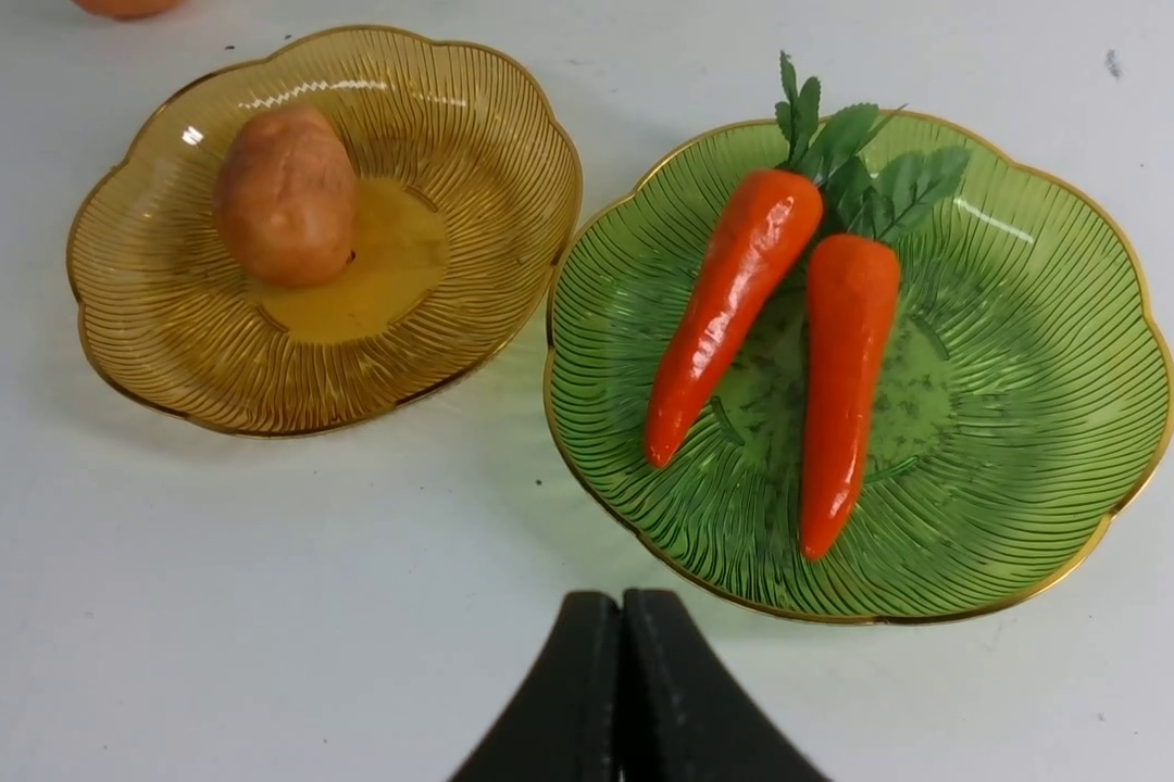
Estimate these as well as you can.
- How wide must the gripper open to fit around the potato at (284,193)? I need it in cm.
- 6.5 cm
